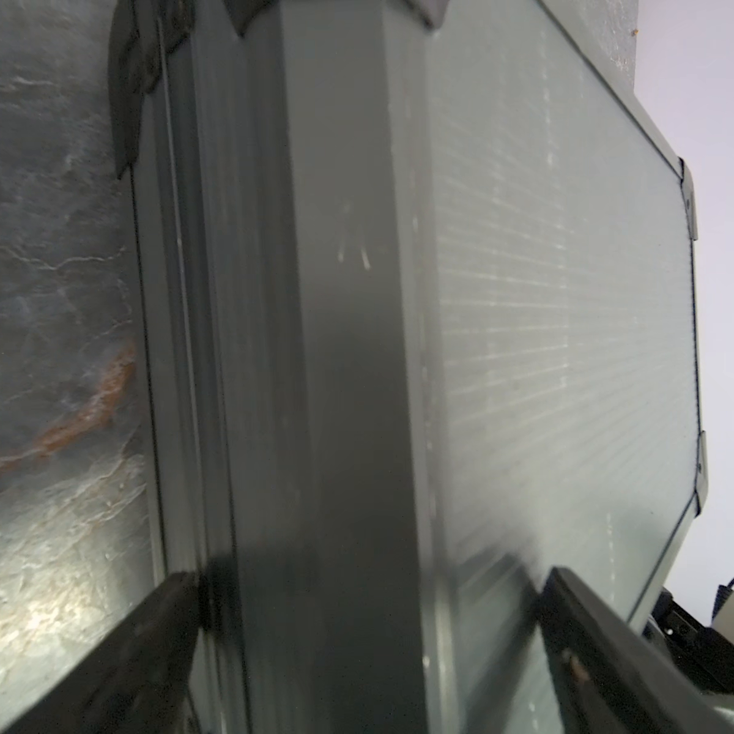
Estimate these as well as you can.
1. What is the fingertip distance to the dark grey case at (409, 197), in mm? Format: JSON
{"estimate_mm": 81}
